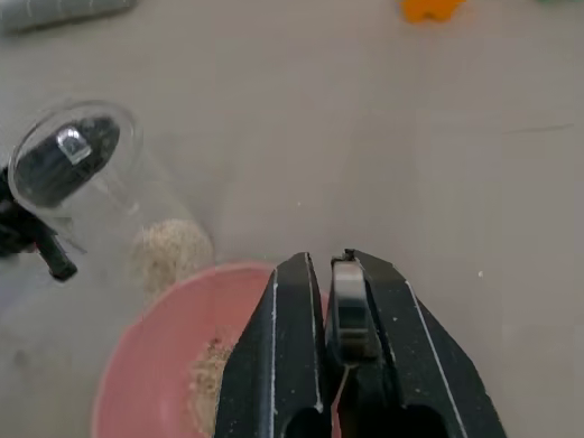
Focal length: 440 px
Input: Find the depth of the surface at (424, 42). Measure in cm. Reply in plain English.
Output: Measured from the camera, the surface at (424, 42) is 40.2 cm away.
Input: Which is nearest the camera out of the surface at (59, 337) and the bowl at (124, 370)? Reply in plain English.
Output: Between the surface at (59, 337) and the bowl at (124, 370), the one that comes first in depth is the bowl at (124, 370).
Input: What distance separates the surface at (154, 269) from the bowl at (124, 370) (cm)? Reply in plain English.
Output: In the real scene, the surface at (154, 269) and the bowl at (124, 370) are separated by 9.4 cm, point to point.
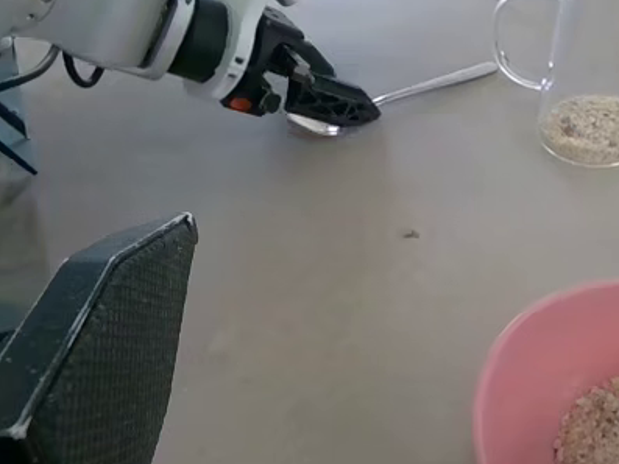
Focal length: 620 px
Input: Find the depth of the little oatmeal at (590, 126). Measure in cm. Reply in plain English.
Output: Measured from the camera, the little oatmeal at (590, 126) is 35.1 cm away.
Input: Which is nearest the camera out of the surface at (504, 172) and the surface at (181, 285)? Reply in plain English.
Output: Between the surface at (504, 172) and the surface at (181, 285), the one that comes first in depth is the surface at (181, 285).
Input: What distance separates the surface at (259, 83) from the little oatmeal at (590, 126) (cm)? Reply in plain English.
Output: In the real scene, the surface at (259, 83) and the little oatmeal at (590, 126) are separated by 19.8 cm, point to point.
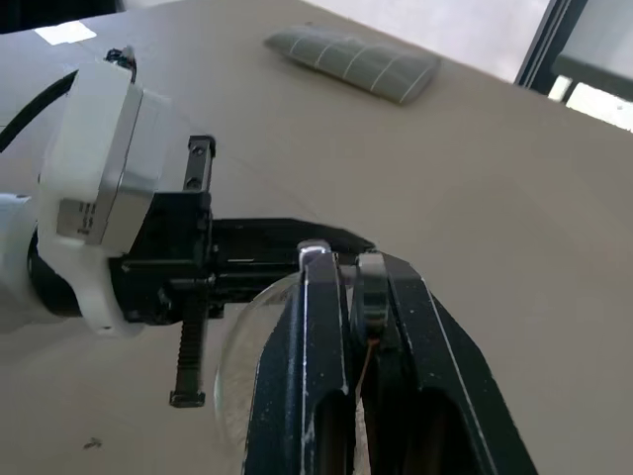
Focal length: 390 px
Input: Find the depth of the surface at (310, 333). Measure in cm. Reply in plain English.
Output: Measured from the camera, the surface at (310, 333) is 6.4 cm away.
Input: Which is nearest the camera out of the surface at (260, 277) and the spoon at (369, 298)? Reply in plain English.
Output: Between the surface at (260, 277) and the spoon at (369, 298), the one that comes first in depth is the spoon at (369, 298).
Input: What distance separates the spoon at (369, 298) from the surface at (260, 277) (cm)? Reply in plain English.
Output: In the real scene, the spoon at (369, 298) and the surface at (260, 277) are separated by 9.4 cm, point to point.
